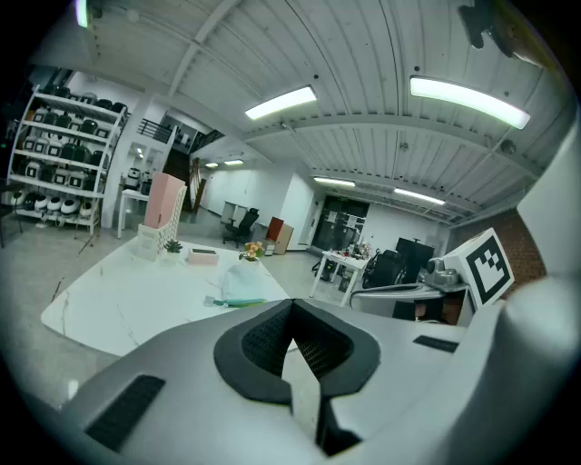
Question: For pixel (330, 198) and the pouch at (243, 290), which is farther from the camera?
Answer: Pixel (330, 198).

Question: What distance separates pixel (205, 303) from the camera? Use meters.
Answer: 0.323 meters.

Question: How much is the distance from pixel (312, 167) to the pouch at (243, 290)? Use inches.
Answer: 166.4 inches.

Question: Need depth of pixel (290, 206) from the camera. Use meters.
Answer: 3.886 meters.

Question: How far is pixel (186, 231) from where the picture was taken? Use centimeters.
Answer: 286.7 centimeters.

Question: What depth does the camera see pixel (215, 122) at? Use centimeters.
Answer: 237.5 centimeters.

